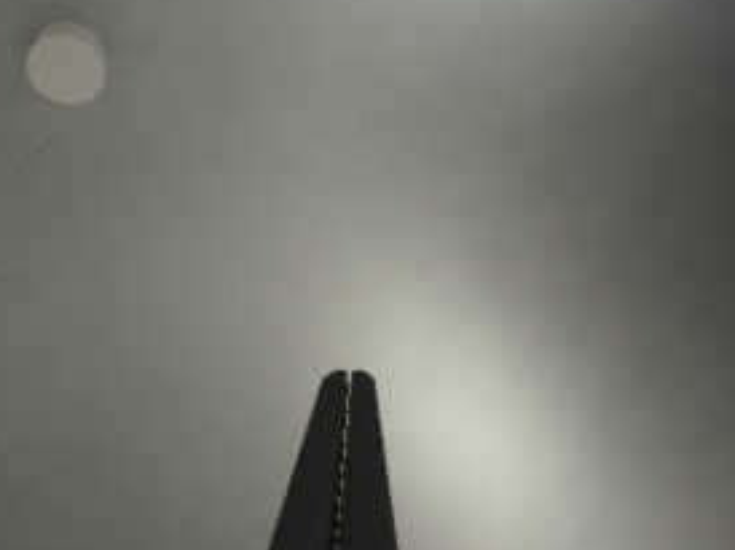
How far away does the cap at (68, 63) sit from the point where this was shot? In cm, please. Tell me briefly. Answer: That's 14.9 cm.
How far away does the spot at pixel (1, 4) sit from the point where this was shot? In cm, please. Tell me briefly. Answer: That's 15.5 cm.
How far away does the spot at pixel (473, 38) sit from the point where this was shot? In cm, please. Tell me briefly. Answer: That's 20.9 cm.
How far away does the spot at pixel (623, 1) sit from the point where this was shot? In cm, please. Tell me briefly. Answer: That's 22.4 cm.
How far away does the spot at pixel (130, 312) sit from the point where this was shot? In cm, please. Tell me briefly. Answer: That's 21.8 cm.
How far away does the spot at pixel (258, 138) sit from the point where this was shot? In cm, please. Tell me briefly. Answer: That's 20.0 cm.
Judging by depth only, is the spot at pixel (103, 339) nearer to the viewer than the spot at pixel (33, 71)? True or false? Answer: false
